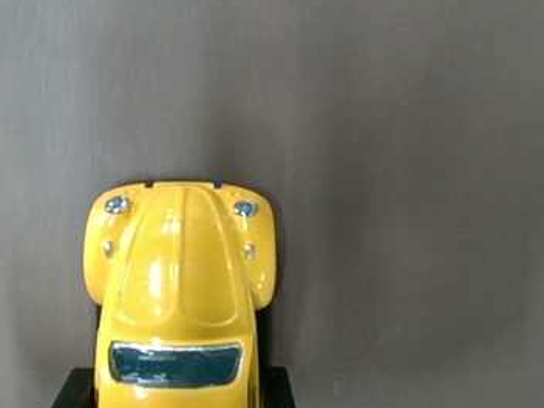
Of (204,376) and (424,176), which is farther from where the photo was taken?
(424,176)

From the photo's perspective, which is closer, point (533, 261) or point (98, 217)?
point (98, 217)

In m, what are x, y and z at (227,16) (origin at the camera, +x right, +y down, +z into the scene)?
(-0.011, -0.047, 0.149)

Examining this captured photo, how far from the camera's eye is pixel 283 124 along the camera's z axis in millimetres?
154

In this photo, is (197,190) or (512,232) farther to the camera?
(512,232)

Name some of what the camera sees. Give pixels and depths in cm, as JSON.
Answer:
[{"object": "yellow beetle car", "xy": [175, 329], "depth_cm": 13.3}]

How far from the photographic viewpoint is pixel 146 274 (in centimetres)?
13.5

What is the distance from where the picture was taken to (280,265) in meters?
0.161

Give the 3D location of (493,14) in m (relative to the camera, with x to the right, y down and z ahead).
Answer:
(0.056, -0.048, 0.155)

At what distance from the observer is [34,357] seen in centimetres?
15.9

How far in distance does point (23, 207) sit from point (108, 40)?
0.160 feet

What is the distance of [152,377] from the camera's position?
132mm

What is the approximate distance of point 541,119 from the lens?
0.526 feet

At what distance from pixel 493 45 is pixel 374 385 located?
95mm

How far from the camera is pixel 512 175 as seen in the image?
0.162 meters

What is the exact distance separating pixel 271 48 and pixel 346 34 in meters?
0.019

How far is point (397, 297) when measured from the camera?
0.165 meters

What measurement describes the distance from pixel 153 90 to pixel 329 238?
0.060 m
